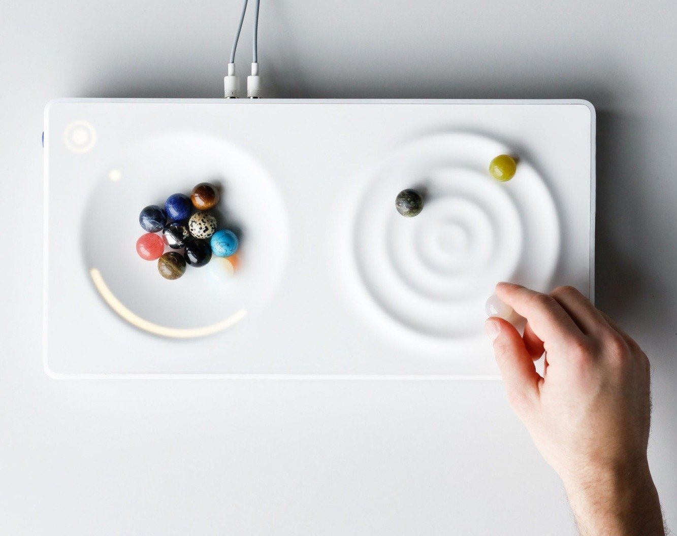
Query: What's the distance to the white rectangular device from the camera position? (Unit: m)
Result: 0.533 m
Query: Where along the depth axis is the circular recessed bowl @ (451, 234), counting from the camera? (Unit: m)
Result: 0.534 m
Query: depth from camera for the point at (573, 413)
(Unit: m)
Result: 0.477 m
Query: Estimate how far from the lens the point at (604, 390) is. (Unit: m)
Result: 0.476 m
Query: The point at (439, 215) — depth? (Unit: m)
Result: 0.535 m
